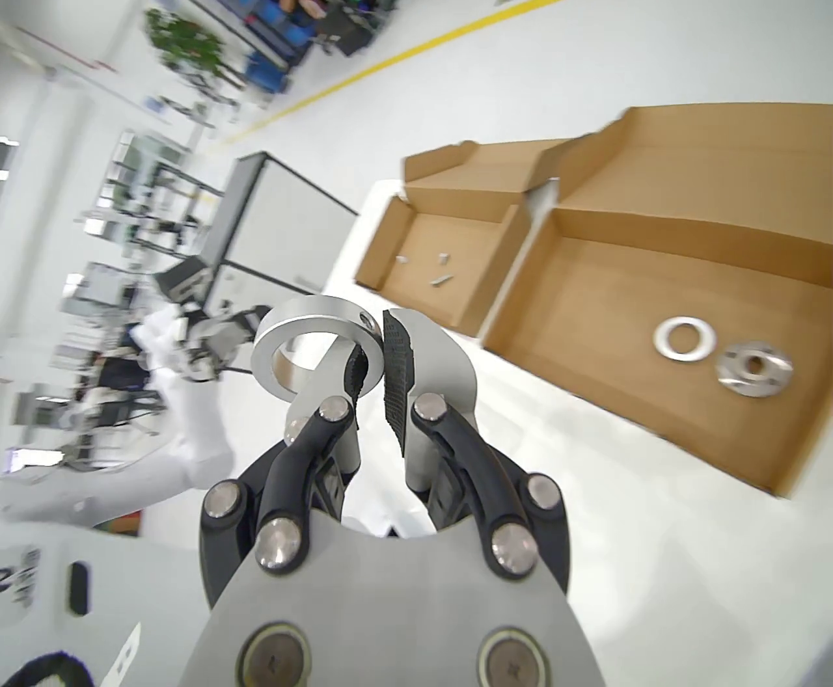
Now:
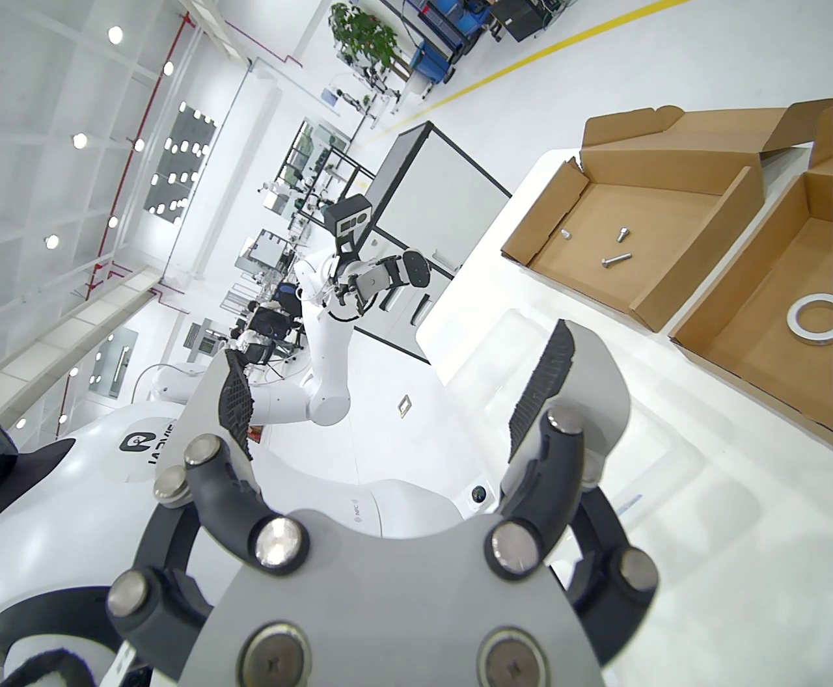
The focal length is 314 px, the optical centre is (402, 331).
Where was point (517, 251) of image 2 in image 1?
[366, 278]
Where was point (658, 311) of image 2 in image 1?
[473, 320]
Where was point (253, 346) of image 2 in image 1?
[106, 405]
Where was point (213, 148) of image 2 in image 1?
[16, 174]
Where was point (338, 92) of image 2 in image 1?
[164, 100]
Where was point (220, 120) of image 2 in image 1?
[21, 140]
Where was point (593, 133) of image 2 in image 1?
[411, 170]
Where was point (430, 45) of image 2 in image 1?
[261, 55]
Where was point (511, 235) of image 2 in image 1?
[359, 265]
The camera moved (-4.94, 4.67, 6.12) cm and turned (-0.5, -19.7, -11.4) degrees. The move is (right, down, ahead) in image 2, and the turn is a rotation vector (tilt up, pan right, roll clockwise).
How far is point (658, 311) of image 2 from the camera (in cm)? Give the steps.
Match in image 1: (473, 320)
Lens distortion: too large to triangulate
Depth ≈ 37.2 cm
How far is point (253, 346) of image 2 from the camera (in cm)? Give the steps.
Match in image 1: (106, 405)
Lens distortion: too large to triangulate
Depth ≈ 363.4 cm
